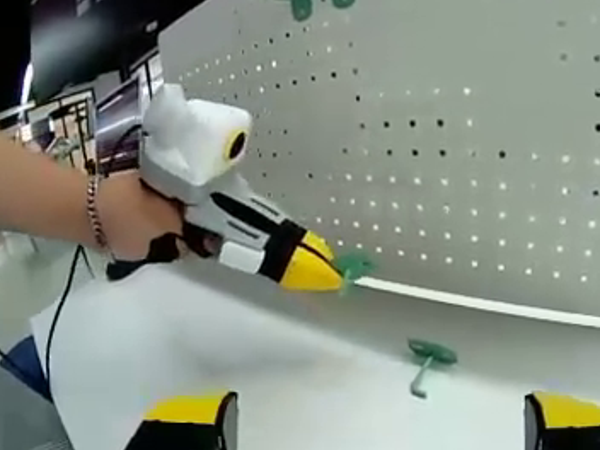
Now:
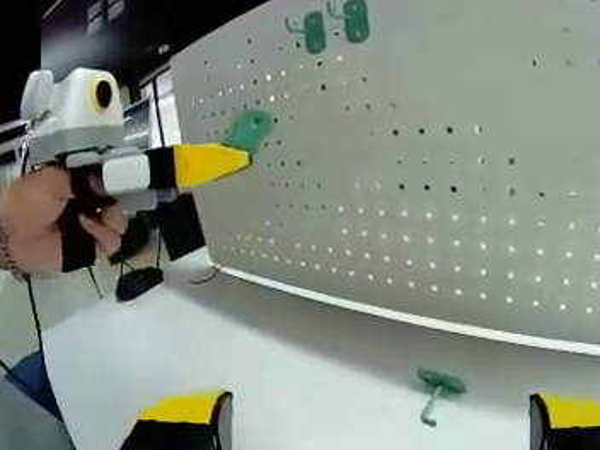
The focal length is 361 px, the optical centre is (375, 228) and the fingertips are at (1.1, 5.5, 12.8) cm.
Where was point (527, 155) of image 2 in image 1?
[518, 118]
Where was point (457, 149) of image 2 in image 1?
[445, 111]
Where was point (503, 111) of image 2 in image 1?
[492, 73]
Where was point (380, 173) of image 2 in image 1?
[368, 138]
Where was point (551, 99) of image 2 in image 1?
[541, 61]
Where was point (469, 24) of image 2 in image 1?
out of view
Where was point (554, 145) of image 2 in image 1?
[545, 108]
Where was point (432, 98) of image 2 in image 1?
[419, 63]
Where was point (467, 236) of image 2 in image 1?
[457, 201]
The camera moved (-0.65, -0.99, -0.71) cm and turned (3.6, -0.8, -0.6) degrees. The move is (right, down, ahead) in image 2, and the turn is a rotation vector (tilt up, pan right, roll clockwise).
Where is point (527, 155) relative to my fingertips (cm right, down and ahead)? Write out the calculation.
Same point in image 1: (518, 118)
Lens distortion: too large to triangulate
Estimated depth ~ 26.5 cm
Right of the camera ~ 12.1 cm
Down from the camera ~ -5.7 cm
From the fingertips = (right, down, depth) - fingertips = (12.1, -5.7, 26.5) - (1.1, 5.5, 12.8) = (11.0, -11.2, 13.7) cm
Between the fingers? no
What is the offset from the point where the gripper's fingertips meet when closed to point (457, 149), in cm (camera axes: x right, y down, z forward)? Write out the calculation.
Same point in image 1: (445, 111)
Lens distortion: too large to triangulate
Estimated depth ~ 29.5 cm
Right of the camera ~ 7.0 cm
Down from the camera ~ -6.7 cm
From the fingertips = (right, down, depth) - fingertips = (7.0, -6.7, 29.5) - (1.1, 5.5, 12.8) = (5.9, -12.2, 16.7) cm
Between the fingers? no
